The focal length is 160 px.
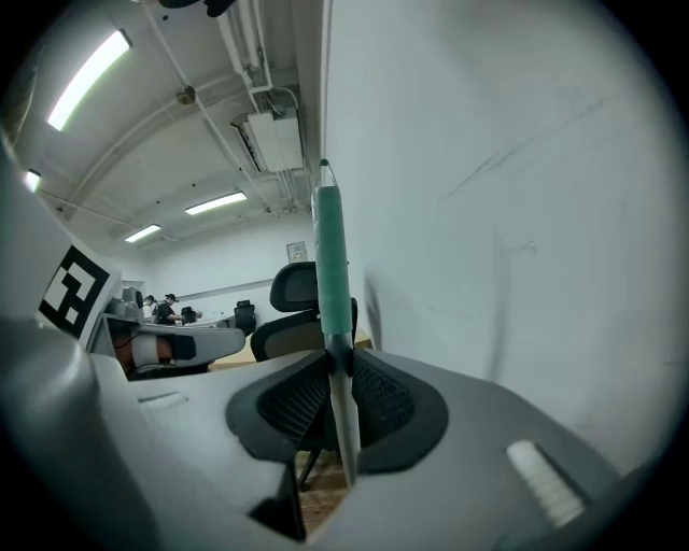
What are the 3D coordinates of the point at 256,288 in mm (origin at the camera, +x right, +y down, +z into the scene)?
(-2151, 391, 3705)

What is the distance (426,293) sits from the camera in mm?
311

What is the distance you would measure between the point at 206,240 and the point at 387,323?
15.634 ft

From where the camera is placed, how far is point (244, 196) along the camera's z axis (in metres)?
2.378

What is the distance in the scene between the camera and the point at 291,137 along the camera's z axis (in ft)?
5.135

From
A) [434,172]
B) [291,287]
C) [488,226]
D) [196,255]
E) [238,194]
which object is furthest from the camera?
[196,255]

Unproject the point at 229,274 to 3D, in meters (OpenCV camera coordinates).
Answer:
(-2.823, 0.049, 3.536)

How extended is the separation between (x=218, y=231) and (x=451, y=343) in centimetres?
481.4

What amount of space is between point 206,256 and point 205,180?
2.088 metres

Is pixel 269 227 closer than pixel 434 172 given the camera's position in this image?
No

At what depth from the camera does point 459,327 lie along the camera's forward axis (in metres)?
0.228

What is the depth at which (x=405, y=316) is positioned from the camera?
1.402 ft

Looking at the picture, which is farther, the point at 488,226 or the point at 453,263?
the point at 453,263

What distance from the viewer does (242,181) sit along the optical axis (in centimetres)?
249.0

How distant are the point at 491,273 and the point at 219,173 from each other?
11.397ft

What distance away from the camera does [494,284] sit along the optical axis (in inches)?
6.19

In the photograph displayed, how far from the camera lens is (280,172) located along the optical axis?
2.389 metres

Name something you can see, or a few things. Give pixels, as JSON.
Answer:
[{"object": "white wall", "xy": [518, 215]}, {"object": "broom", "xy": [333, 258]}]
